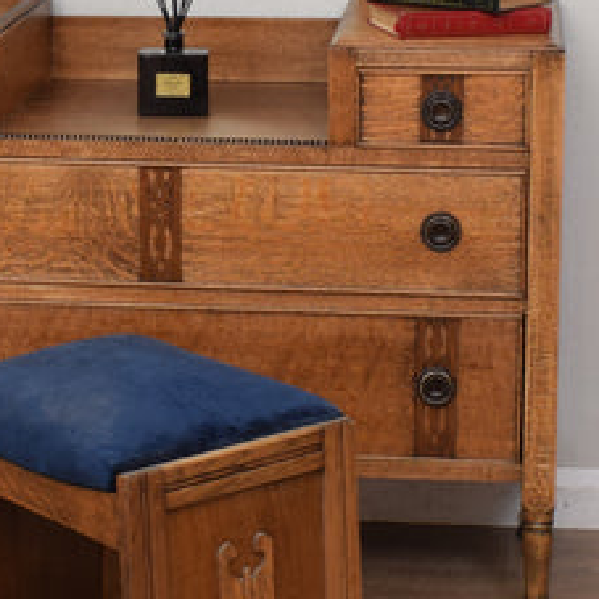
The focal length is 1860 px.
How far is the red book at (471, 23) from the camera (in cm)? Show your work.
Edges: (369, 21), (552, 22)
True size: about 26.3 cm
Size in pixels = sqrt((552 - 369)^2 + (22 - 21)^2) = 183 px
Distance = focal length * true size / size in pixels = 1860 * 26.3 / 183 = 267.3 cm
